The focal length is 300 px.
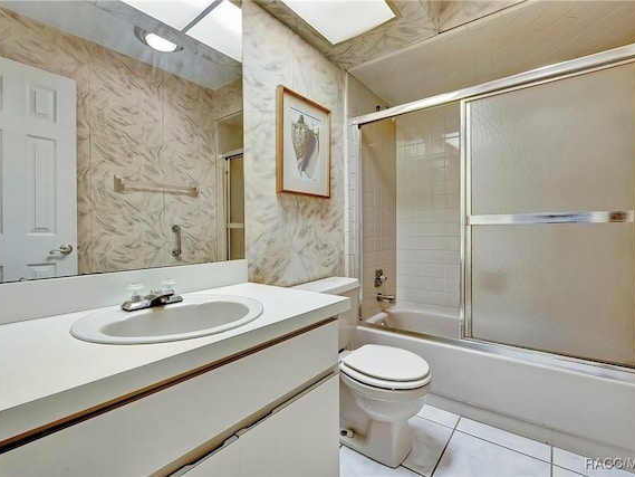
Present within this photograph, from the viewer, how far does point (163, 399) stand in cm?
57

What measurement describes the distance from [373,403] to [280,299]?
0.64m

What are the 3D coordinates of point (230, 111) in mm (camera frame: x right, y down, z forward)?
(-401, -583, 1378)

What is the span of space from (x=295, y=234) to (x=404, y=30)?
4.28ft

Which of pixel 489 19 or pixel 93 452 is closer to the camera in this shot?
pixel 93 452

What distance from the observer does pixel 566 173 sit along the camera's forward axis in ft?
5.17

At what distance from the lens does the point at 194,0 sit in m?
1.25

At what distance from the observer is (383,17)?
1.60 m

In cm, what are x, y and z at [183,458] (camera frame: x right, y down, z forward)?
(-28, 45, 62)

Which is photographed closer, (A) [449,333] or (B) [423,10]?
(B) [423,10]

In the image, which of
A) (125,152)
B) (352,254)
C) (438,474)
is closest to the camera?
(125,152)

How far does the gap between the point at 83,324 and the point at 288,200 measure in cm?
112

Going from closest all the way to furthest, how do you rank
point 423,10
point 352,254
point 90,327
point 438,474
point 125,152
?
point 90,327
point 125,152
point 438,474
point 423,10
point 352,254

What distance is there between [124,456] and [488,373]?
5.31ft

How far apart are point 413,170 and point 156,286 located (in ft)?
7.43

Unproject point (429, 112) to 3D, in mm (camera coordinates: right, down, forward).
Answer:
(925, -1052, 2548)

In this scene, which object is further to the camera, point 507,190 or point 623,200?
point 507,190

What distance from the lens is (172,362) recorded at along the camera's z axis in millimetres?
574

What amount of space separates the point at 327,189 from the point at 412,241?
1118 mm

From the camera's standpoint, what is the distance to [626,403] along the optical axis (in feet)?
4.21

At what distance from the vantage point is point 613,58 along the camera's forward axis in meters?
1.35

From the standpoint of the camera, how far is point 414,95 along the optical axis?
8.41 feet

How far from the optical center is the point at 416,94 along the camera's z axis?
2537 millimetres
